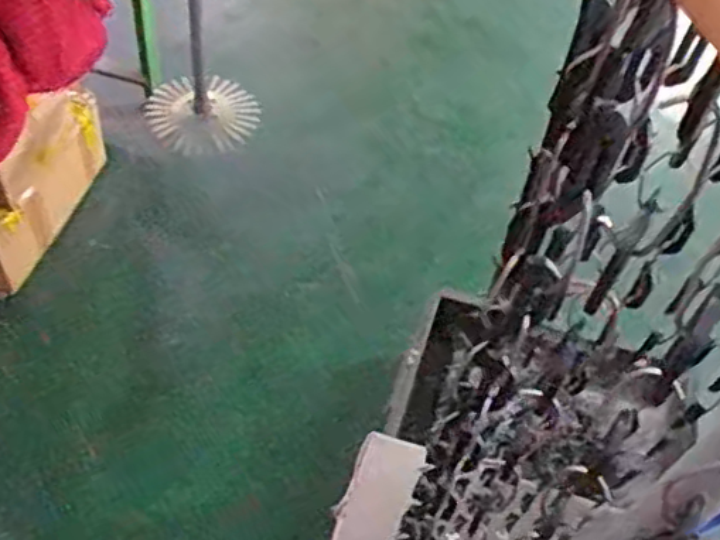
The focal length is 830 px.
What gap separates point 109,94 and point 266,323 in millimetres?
722

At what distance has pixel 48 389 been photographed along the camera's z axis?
5.529 ft

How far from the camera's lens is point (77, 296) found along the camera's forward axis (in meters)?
1.76

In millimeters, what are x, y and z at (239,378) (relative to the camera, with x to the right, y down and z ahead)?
(-264, 237, 1813)

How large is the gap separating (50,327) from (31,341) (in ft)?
0.15

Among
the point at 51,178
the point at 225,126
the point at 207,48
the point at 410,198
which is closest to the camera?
the point at 225,126

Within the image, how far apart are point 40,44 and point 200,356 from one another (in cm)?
160.1

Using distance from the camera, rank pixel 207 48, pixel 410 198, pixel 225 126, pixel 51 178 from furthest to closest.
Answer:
pixel 207 48
pixel 410 198
pixel 51 178
pixel 225 126

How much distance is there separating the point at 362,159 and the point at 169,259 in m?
0.60

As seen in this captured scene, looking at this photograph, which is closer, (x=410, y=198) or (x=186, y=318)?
(x=186, y=318)

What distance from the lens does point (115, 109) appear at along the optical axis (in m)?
2.08

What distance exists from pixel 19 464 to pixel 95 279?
41.3 cm

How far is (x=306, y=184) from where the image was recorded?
2191mm

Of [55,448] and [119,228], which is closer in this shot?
[55,448]

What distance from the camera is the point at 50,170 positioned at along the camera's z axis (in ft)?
5.68

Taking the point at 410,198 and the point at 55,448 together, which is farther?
the point at 410,198

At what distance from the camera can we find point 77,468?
165.8 centimetres

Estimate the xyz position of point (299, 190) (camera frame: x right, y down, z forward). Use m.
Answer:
(-0.161, -0.212, 2.196)

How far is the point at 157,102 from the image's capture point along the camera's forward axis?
1624mm

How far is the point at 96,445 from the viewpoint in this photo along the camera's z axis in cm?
168.5

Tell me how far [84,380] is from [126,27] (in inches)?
31.02

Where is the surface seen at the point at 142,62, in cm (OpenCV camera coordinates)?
(-52.2, -49.7, 197.2)

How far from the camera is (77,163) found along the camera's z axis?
69.83 inches
